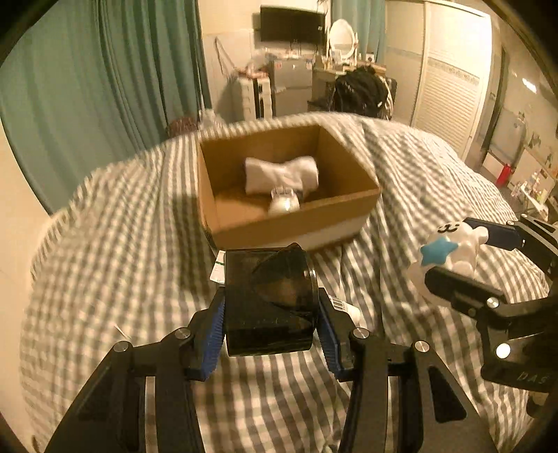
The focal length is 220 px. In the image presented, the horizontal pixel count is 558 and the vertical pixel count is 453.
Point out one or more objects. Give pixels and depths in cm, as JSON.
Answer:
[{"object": "dark translucent plastic cup", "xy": [270, 299], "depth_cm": 10.6}, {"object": "open brown cardboard box", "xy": [291, 225], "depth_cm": 23.0}]

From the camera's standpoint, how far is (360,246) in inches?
12.49

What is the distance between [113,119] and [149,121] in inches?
17.28

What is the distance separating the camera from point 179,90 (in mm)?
1666

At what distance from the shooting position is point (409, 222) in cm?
26.7

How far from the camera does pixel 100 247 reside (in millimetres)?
210

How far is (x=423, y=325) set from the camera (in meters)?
0.176

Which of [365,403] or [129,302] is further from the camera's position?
[129,302]

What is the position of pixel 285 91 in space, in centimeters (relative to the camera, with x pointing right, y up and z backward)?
(12.8, 134.4, -162.3)

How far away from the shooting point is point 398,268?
244mm

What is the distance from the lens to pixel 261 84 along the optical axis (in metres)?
1.477

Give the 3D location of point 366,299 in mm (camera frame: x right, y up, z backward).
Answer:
(131, -84, -264)

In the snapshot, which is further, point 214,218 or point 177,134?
point 177,134

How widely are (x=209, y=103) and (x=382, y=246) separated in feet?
7.309

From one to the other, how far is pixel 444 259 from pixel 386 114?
1754 mm

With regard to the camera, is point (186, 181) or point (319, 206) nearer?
point (319, 206)

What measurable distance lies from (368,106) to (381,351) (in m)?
1.558

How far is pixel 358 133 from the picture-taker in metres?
0.477
